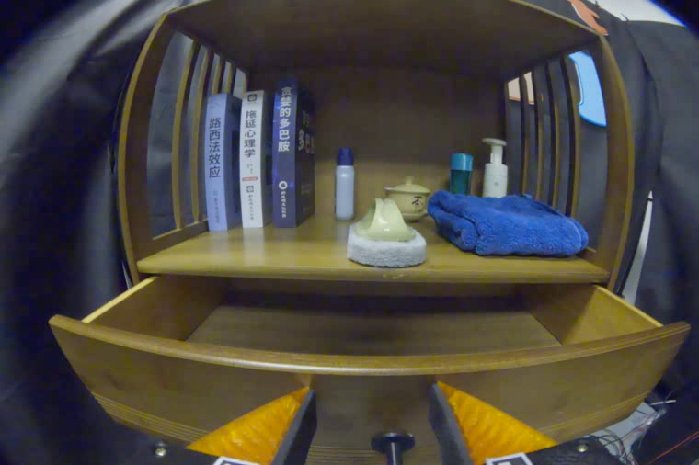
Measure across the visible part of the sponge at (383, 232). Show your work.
Real span ≈ 6.5 cm
Endpoints: (349, 232), (418, 232)
Apparent span = 418 − 349 = 69 px
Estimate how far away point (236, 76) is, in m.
0.42
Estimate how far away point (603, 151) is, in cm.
58.1
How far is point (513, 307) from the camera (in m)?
0.44
